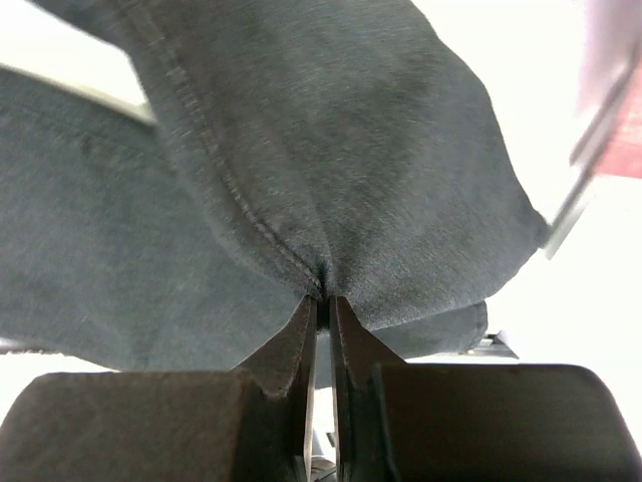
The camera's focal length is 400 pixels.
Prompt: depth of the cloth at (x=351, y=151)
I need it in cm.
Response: 19.0 cm

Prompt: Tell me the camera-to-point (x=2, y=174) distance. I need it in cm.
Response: 18.7 cm

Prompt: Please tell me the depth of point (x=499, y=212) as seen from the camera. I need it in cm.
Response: 23.5 cm

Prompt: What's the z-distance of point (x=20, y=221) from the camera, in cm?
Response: 20.0 cm

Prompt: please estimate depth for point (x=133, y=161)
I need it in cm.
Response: 20.4 cm

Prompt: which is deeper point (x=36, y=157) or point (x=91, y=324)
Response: point (x=91, y=324)

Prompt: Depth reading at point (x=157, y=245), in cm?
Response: 22.6 cm

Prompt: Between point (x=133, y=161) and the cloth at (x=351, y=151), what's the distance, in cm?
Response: 11.3 cm

